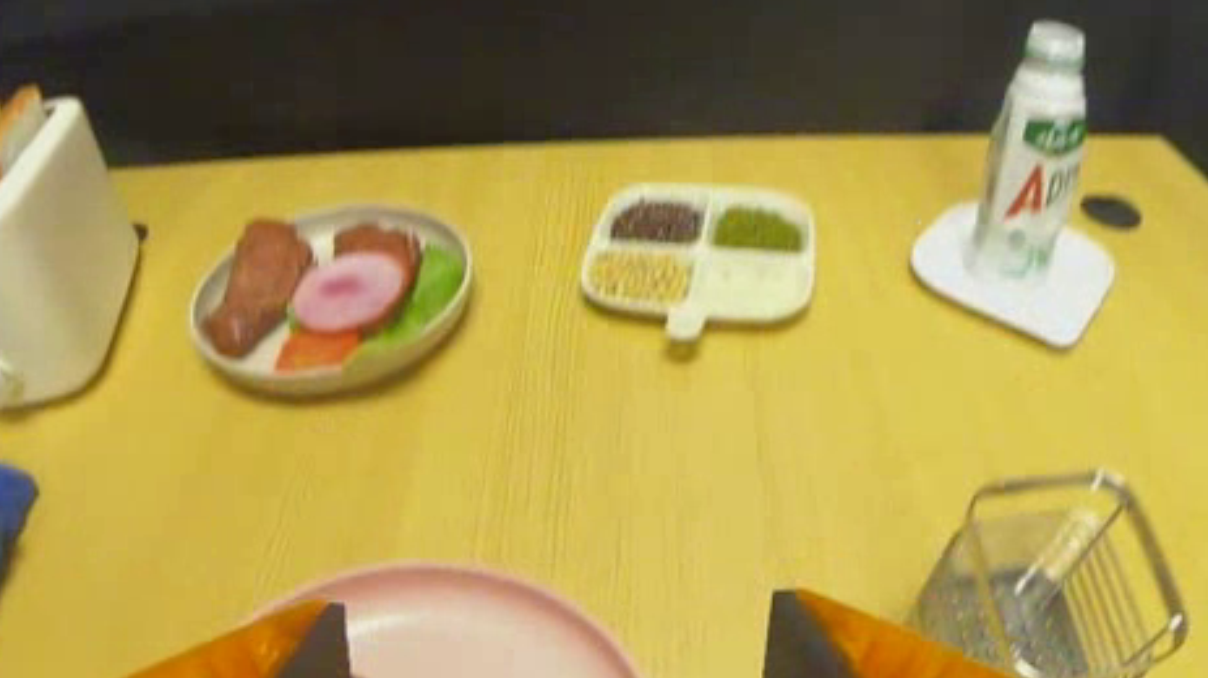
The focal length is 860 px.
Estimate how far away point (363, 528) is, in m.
0.403
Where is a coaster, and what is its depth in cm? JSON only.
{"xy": [1050, 306], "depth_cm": 48.5}
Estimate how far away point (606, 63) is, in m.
0.718
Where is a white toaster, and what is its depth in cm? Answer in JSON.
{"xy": [6, 262], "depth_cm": 43.5}
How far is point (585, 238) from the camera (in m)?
0.620
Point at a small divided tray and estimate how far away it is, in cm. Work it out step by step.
Position in the image: (703, 280)
Edges: (583, 262), (815, 262)
Size in pixels = 815 - 583 = 232 px
True size: about 15.6 cm
Distance = focal length * true size / size in pixels = 860 * 15.6 / 232 = 57.8 cm
